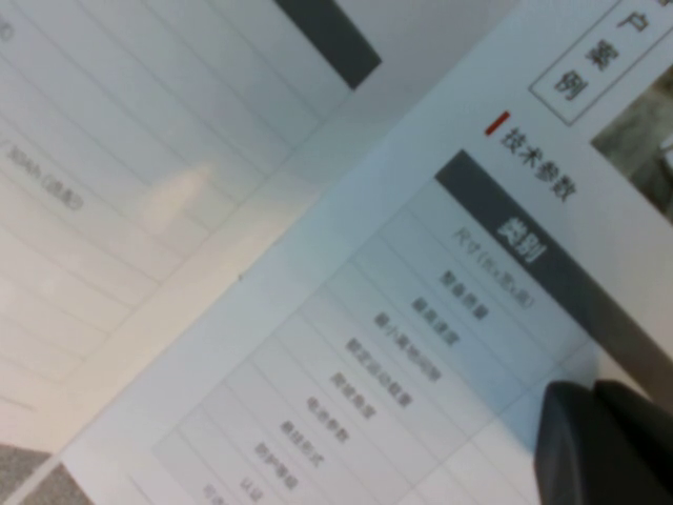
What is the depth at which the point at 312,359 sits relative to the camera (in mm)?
133

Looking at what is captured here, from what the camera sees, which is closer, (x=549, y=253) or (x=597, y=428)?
(x=597, y=428)

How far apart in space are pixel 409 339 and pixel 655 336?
4.5cm

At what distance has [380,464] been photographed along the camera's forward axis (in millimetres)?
129

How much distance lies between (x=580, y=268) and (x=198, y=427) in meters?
0.09

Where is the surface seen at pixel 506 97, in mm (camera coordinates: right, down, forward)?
(33, -33, 124)

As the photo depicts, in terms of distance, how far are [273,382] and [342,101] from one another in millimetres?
60

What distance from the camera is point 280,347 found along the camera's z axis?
5.29 inches

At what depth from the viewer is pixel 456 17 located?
0.12 metres

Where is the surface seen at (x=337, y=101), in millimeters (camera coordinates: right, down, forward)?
(0, -33, 129)

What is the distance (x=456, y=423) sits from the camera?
0.13m

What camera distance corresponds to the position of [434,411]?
0.13 metres

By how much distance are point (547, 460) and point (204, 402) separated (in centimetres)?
7.0

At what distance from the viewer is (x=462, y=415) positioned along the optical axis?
0.13 metres

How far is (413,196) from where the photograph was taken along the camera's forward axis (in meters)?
0.13

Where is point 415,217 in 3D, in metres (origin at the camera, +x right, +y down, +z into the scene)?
(0.016, -0.010, 0.128)

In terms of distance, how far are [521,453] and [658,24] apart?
84 mm

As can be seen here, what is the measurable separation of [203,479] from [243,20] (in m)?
0.10

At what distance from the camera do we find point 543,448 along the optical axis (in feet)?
0.38

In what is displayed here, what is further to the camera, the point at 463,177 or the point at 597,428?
the point at 463,177
